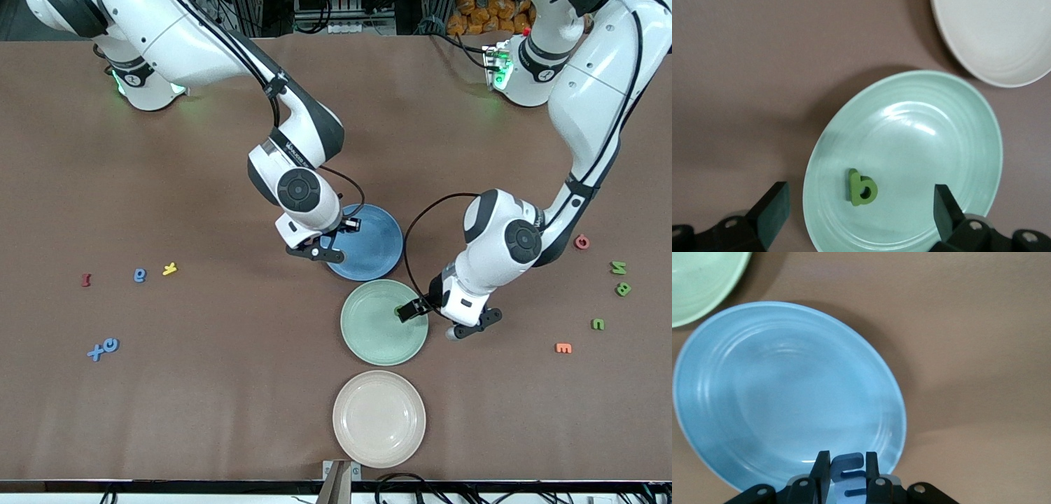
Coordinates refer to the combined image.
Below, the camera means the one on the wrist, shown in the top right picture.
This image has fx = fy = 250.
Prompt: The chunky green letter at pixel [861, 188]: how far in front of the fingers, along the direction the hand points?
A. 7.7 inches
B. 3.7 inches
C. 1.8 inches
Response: C

